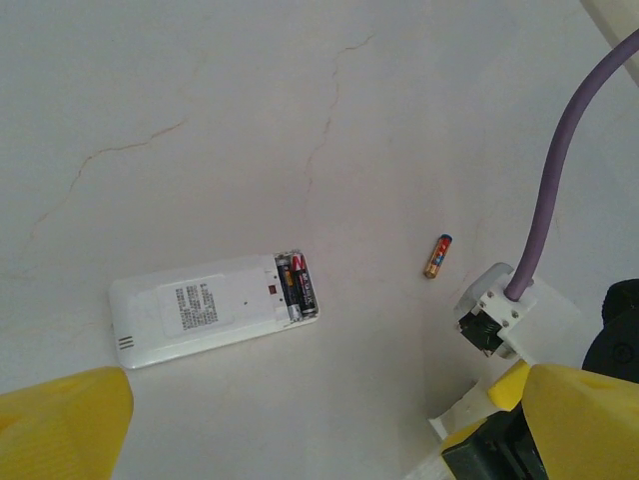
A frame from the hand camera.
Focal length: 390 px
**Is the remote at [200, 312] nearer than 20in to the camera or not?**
yes

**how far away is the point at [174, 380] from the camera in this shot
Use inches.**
9.2in

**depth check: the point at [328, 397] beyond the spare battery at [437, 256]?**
no

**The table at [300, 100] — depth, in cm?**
34.0cm

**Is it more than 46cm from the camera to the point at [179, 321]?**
no

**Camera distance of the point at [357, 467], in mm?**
254mm

